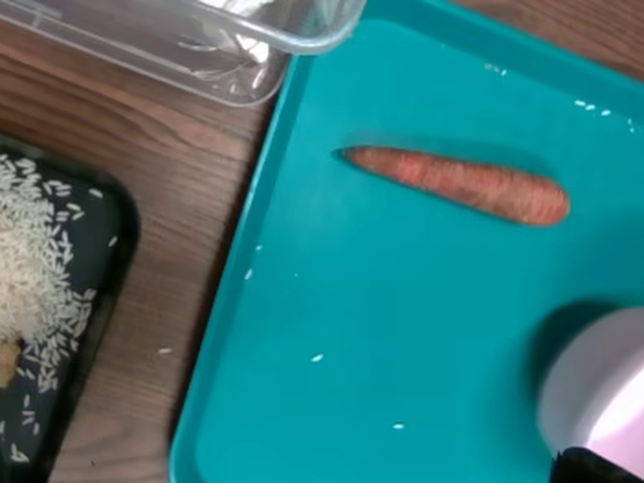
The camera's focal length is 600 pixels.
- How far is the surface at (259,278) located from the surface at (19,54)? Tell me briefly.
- I'd say 0.157 metres.
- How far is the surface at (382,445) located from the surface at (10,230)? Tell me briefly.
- I'd say 0.229 metres.
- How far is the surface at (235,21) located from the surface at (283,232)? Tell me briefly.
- I'd say 0.132 metres.
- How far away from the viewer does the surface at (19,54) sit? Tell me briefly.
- Looks like 0.270 metres.
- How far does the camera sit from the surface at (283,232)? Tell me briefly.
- The depth is 0.310 metres.
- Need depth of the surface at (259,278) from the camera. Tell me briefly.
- I'd say 0.309 metres.
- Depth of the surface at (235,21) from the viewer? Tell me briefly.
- Maybe 0.197 metres.
